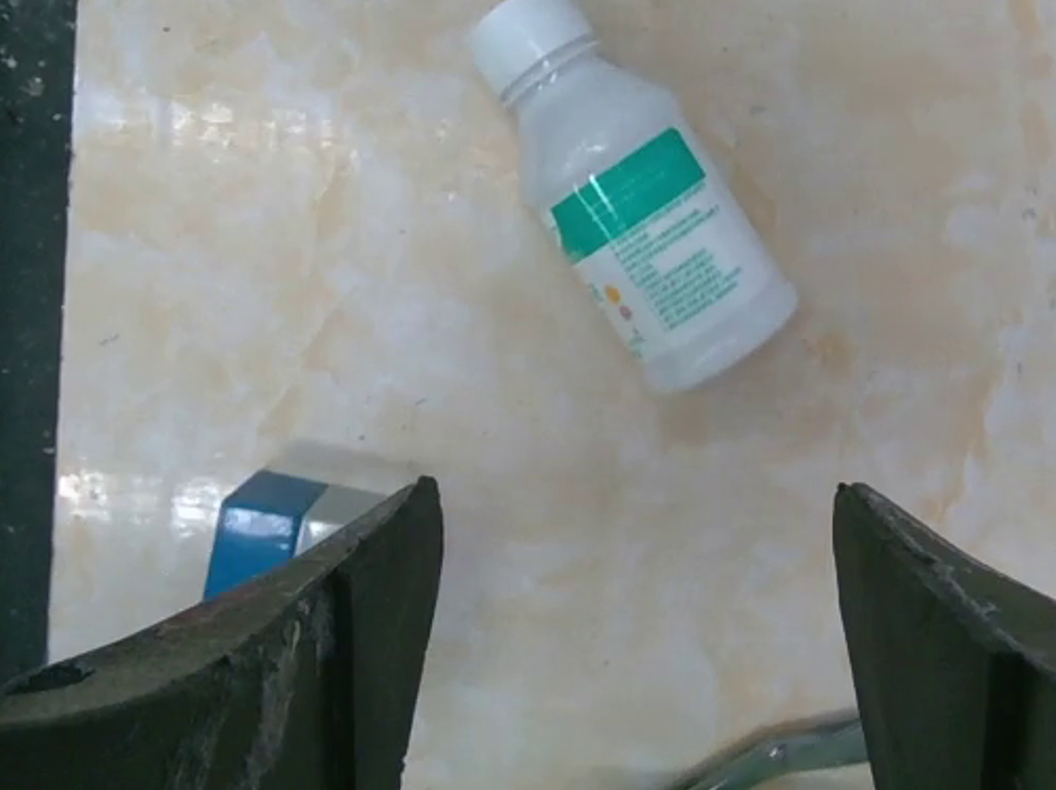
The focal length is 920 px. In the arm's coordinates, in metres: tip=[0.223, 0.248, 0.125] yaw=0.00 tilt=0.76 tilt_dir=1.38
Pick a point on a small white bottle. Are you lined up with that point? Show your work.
Small white bottle: pixel (624, 192)
Where the gripper would land if it went straight down: (574, 401)
Offset right in the image ≈ 0.008 m
Offset up in the image ≈ 0.055 m
Image right, in the arm's axes = (cos(yaw), sin(yaw)) = (cos(0.00), sin(0.00)) = (1.000, 0.000)
Image up, in the arm's axes = (-sin(yaw), cos(yaw)) = (0.000, 1.000)
Move = offset right × image right + offset up × image up = 0.008 × (1.000, 0.000) + 0.055 × (0.000, 1.000) = (0.008, 0.055) m
Target = tip + move = (0.223, 0.248) + (0.008, 0.055) = (0.231, 0.303) m
Length of the move = √(0.008² + 0.055²) = 0.056 m
Lined up (within 0.02 m)? 0.056 ≥ 0.02, so no
